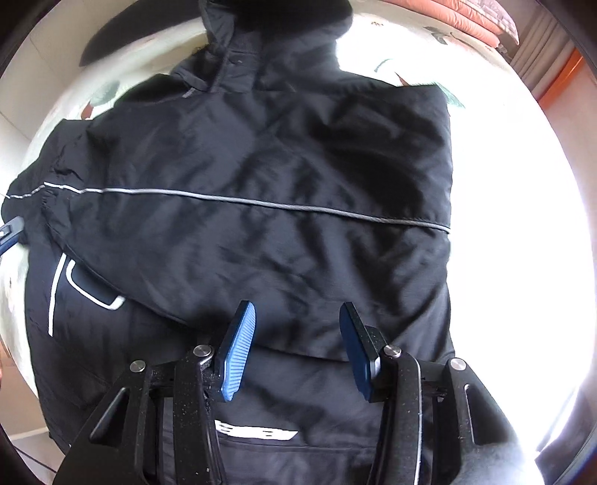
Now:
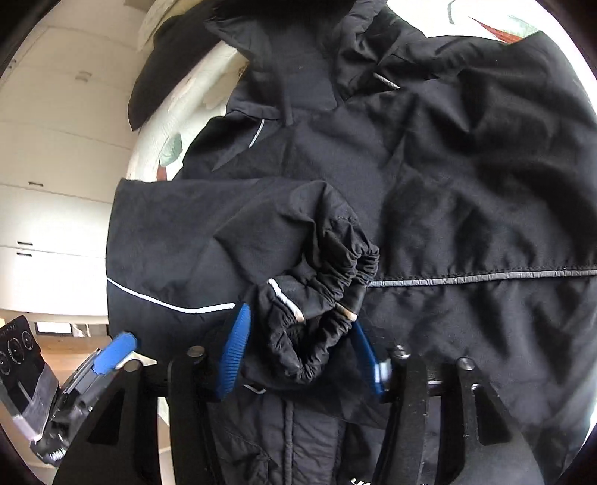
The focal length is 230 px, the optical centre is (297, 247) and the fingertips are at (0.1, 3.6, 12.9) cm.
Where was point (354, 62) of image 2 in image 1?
[278, 70]
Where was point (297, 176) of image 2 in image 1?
[196, 122]
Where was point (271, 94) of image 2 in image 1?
[209, 71]
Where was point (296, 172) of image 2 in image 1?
[197, 120]
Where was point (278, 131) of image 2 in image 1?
[199, 94]
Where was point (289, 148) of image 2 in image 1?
[199, 104]
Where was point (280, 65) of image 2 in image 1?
[227, 54]
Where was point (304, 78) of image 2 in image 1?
[237, 69]
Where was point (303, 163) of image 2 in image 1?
[205, 116]
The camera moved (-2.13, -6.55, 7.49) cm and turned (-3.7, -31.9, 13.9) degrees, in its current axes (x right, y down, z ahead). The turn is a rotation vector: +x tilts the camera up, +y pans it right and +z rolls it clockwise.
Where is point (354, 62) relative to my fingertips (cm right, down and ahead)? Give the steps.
In image 1: (278, 70)
Lens distortion: too large to triangulate
Estimated depth ≈ 13.8 cm
Right of the camera ≈ 4.7 cm
Down from the camera ≈ -15.2 cm
From the fingertips = (right, down, depth) − fingertips = (4.7, -15.2, 13.8) − (0.1, 3.6, 12.9) = (4.6, -18.8, 0.9) cm
If I closed now, would that point be between the fingertips? no
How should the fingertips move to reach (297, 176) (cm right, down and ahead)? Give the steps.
In image 1: (196, 122)
Lens distortion: too large to triangulate
Estimated depth ≈ 14.3 cm
Right of the camera ≈ 0.0 cm
Down from the camera ≈ -4.6 cm
From the fingertips = (right, down, depth) − fingertips = (0.0, -4.6, 14.3) − (0.1, 3.6, 12.9) = (-0.1, -8.2, 1.4) cm
If I closed now, would that point be between the fingertips? no
